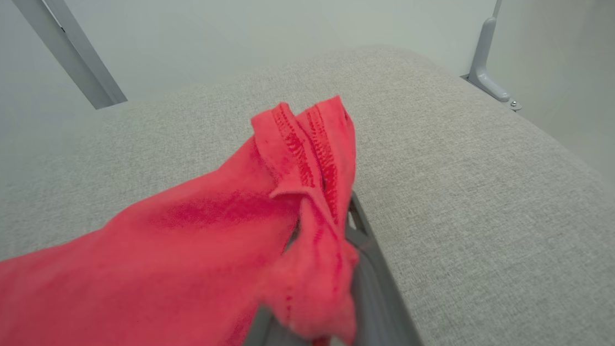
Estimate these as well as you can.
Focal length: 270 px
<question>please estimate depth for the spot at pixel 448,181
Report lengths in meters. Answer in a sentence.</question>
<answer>The distance between the lens and the spot at pixel 448,181 is 0.190 m.</answer>
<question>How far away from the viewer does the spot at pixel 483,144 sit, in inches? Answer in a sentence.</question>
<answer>The estimated depth of the spot at pixel 483,144 from the camera is 8.4 in.</answer>
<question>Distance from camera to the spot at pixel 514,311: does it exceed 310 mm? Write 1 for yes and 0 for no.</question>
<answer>0</answer>
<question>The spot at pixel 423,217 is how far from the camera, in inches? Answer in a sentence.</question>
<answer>The spot at pixel 423,217 sits 6.8 in from the camera.</answer>
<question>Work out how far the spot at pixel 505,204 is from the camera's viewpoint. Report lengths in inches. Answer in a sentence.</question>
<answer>The depth of the spot at pixel 505,204 is 6.7 in.</answer>
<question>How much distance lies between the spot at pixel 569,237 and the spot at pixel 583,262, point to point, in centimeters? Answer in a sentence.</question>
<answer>A string stretched from the spot at pixel 569,237 to the spot at pixel 583,262 would measure 1.7 cm.</answer>
